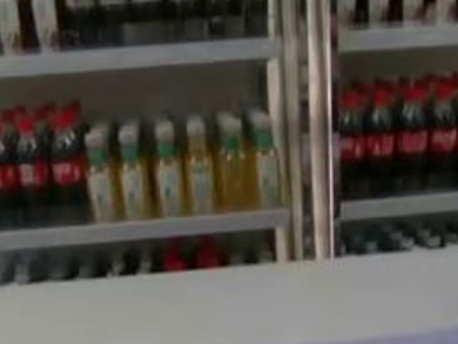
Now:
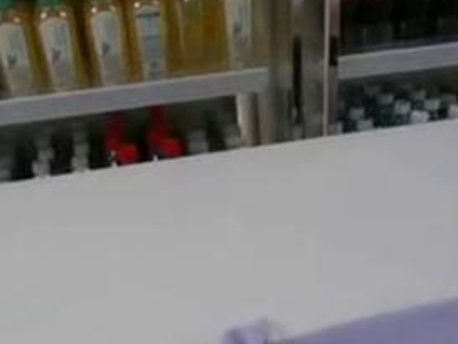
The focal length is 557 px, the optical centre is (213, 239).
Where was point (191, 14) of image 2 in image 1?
[232, 169]
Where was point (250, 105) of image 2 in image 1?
[281, 236]
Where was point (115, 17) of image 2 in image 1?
[175, 170]
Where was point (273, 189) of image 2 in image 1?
[237, 290]
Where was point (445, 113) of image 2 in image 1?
[444, 249]
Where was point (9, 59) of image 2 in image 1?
[98, 197]
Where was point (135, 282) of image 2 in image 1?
[145, 331]
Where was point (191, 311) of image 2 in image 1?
out of view
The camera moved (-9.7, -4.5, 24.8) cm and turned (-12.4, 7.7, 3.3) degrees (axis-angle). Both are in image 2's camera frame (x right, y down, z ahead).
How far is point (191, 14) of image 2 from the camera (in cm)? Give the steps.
Match in image 1: (232, 169)
Lens distortion: small
Without the rotation = (232, 169) rotated by (12.4, -7.7, -3.3) degrees = (148, 41)
Disparity in x = 148 − 191 = -43 px
Pixels from centre = 148 − 213 = -65 px
Depth = (focal length × move right − pixels from centre × move ahead) / disparity = (557 × (-9.7) − (-65) × 24.8) / (-43) = (-5402.9 − (-1612)) / (-43) = -3790.9 / (-43) = 88.2 cm
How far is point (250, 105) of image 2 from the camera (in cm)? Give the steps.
Match in image 1: (281, 236)
Lens distortion: small
Without the rotation = (281, 236) rotated by (12.4, -7.7, -3.3) degrees = (203, 112)
Disparity in x = 203 − 250 = -47 px
Pixels from centre = 203 − 213 = -10 px
Depth = (focal length × move right − pixels from centre × move ahead) / disparity = (557 × (-9.7) − (-10) × 24.8) / (-47) = (-5402.9 − (-248)) / (-47) = -5154.9 / (-47) = 109.7 cm
